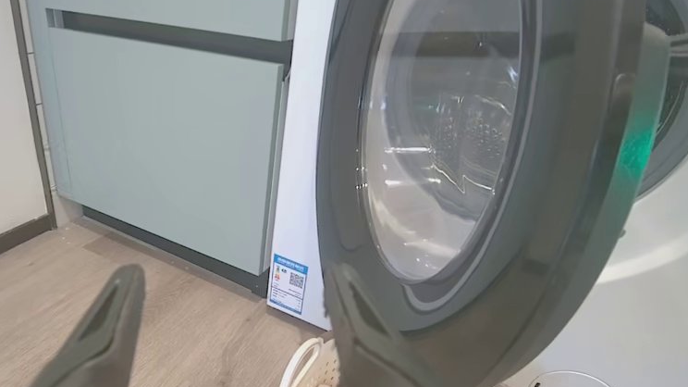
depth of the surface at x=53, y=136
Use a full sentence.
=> Seen from the camera, the surface at x=53, y=136 lies at a depth of 36.2 inches.
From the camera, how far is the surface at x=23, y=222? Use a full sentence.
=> The camera sees the surface at x=23, y=222 at a depth of 37.5 inches.
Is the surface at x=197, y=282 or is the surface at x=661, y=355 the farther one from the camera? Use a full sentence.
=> Ranking the surface at x=197, y=282 and the surface at x=661, y=355 by depth, the farther comes out as the surface at x=197, y=282.
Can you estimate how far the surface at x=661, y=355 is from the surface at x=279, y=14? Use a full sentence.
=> distance from the surface at x=279, y=14 to the surface at x=661, y=355 is roughly 25.4 inches
